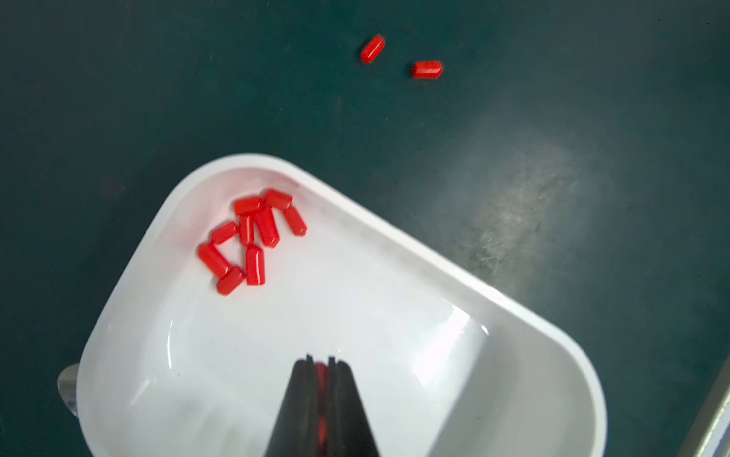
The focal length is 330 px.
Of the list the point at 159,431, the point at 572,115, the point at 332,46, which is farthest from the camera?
the point at 572,115

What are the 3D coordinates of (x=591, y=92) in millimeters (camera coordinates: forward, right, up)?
(252, 160, 92)

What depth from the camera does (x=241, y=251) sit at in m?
0.216

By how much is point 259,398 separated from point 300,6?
9.86 inches

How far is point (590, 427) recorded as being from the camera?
19.3cm

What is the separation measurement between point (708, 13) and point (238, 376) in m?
0.414

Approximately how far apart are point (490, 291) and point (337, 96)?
0.480ft

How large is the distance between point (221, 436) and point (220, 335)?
5.8cm

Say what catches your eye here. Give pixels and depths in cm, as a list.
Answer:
- white storage box [366,316]: 23.1 cm

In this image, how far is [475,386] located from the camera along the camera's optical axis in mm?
243

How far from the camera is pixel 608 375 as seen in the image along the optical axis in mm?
263

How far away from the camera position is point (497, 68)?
0.787 feet

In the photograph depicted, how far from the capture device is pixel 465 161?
23.9 cm

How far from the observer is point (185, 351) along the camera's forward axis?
21.4 cm

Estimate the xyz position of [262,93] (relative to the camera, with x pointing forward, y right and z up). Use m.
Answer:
(0.214, -0.071, 0.087)

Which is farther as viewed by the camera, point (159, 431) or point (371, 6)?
point (371, 6)

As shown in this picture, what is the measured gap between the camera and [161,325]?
8.19 inches

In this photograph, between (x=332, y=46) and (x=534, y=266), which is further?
(x=534, y=266)
